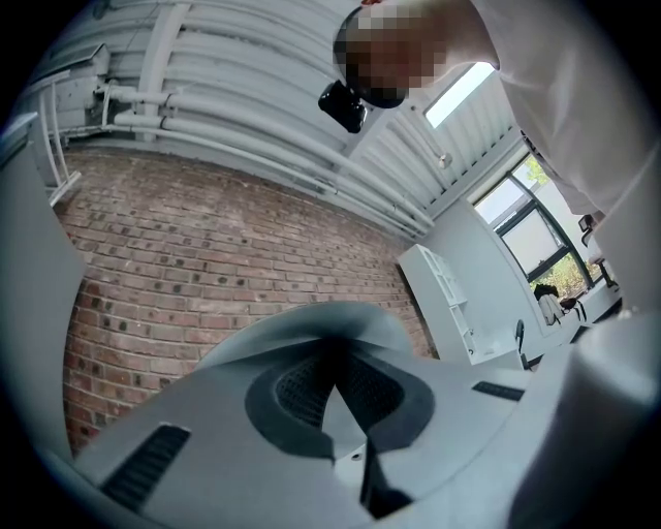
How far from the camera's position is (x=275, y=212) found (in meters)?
1.036

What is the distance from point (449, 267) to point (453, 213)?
100.8 cm

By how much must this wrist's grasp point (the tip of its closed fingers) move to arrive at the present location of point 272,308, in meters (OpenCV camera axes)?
(-0.289, 0.148, 0.559)

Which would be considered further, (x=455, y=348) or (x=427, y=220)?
(x=427, y=220)

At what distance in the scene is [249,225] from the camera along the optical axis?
0.841m

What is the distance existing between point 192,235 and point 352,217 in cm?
148.5

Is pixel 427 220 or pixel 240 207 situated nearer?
pixel 240 207

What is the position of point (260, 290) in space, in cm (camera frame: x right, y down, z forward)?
(-34.0, 12.4, 68.1)

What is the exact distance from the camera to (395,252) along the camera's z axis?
1831mm

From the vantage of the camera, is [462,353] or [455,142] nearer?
[462,353]

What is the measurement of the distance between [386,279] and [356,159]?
1.259 meters

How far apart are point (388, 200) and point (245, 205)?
158.2 centimetres

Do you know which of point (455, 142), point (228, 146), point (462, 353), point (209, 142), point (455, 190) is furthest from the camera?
point (455, 190)

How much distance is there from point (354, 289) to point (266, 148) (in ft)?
4.041

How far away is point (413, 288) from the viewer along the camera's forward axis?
54.83 inches

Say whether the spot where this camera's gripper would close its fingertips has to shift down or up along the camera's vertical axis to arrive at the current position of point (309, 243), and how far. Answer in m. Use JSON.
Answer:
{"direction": "up", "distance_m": 0.197}

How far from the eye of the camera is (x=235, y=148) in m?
0.891

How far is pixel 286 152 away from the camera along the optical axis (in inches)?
41.35

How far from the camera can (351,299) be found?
3.259 feet

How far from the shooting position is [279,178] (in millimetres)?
1290

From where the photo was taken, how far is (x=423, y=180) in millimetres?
2051

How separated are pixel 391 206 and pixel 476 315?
1.904 m

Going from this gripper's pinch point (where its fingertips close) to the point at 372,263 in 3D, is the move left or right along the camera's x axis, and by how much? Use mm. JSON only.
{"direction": "right", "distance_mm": 337}

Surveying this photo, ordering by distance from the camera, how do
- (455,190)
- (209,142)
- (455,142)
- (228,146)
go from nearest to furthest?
(209,142) → (228,146) → (455,142) → (455,190)

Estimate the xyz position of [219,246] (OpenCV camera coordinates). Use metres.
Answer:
(-0.561, -0.087, 0.665)

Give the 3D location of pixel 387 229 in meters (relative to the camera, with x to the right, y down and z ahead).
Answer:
(0.768, -0.492, 2.153)

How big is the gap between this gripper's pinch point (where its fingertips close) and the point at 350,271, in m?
1.047
